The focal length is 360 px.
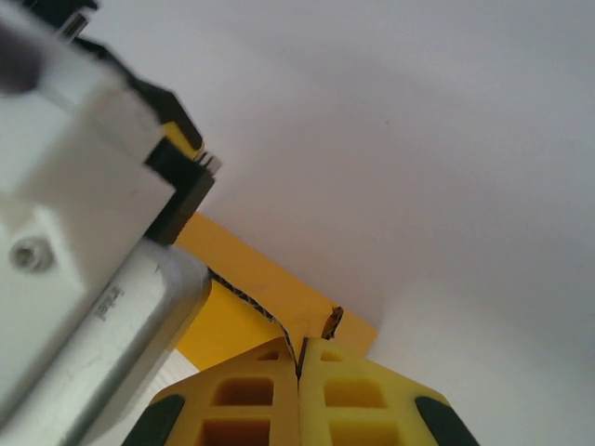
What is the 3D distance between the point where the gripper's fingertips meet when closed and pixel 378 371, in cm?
2.6

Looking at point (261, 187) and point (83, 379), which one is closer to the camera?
point (83, 379)

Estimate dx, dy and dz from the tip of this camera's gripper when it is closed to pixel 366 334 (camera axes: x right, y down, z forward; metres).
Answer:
(0.037, 0.028, 0.113)

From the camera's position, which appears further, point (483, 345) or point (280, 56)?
point (280, 56)

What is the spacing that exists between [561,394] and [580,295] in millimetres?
50

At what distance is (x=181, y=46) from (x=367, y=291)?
11.48 inches

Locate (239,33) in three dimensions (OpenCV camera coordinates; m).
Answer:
(-0.055, -0.171, 0.328)

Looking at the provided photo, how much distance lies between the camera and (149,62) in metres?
0.356

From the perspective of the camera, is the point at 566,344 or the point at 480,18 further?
the point at 480,18

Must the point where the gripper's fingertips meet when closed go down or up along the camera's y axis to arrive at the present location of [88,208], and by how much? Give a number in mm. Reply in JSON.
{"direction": "up", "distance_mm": 38}

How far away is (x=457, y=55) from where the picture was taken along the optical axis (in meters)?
0.251

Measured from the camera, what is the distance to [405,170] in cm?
23.5

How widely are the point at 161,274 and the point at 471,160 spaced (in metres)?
0.212

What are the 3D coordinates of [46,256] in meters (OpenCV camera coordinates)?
(-0.040, 0.005, 0.057)

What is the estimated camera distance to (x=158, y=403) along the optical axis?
0.062 meters

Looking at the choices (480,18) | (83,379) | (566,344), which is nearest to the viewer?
(83,379)

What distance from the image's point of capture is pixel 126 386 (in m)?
0.067

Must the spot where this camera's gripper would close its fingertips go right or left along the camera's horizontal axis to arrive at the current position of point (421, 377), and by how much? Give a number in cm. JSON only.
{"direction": "right", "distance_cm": 6.5}

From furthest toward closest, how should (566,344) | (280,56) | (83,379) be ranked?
1. (280,56)
2. (566,344)
3. (83,379)

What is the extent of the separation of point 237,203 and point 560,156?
207 mm

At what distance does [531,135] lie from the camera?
0.217 m

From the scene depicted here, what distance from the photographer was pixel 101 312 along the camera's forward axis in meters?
0.063

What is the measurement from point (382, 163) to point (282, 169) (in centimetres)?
7.2

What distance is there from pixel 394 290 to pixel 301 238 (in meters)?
0.068

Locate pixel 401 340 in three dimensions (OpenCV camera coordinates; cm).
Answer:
(5.7, 6.6, 20.3)

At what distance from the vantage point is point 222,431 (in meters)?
0.060

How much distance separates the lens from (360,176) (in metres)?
0.244
